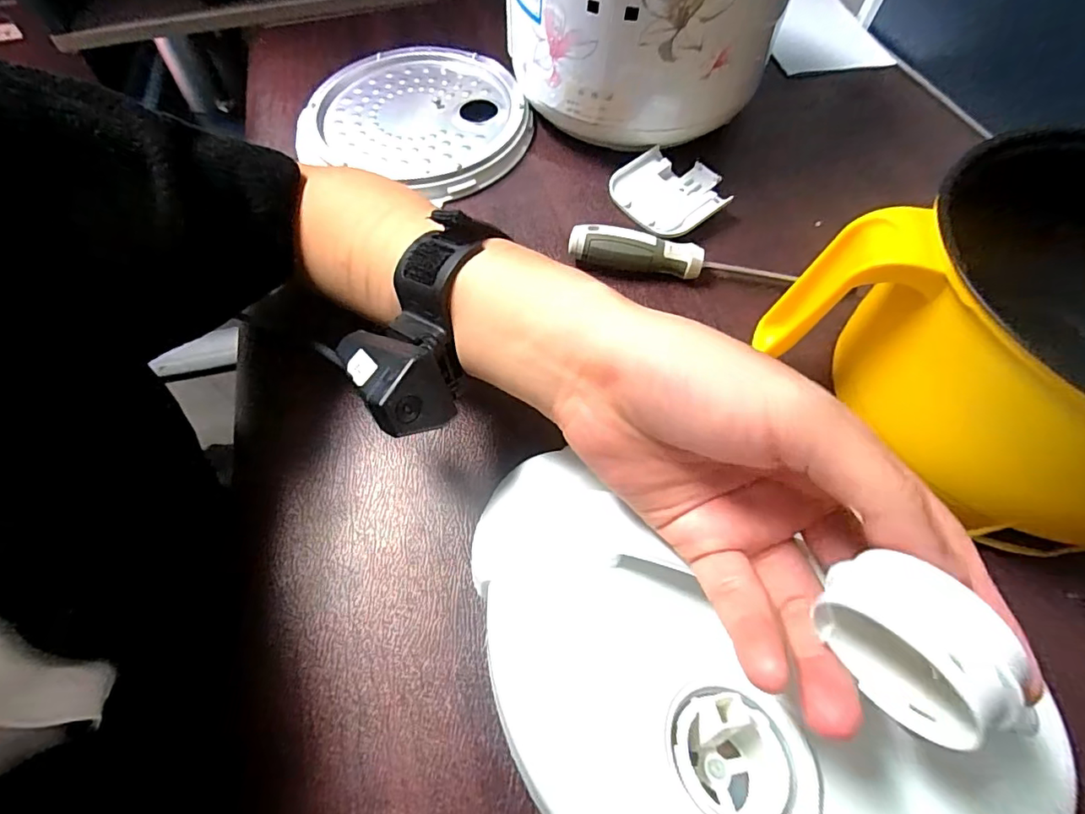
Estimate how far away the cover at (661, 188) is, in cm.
40.5
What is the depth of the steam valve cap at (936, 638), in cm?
13.3
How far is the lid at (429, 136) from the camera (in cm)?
46.3
